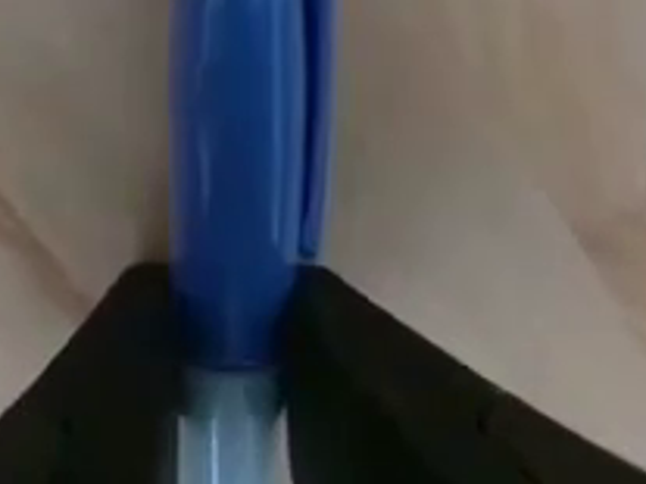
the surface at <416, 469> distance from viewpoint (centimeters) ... 6.9
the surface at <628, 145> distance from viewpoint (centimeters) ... 10.9
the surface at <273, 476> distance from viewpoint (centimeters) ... 10.5
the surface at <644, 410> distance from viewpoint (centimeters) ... 12.5
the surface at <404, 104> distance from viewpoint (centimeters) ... 10.3
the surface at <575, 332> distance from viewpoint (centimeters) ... 11.9
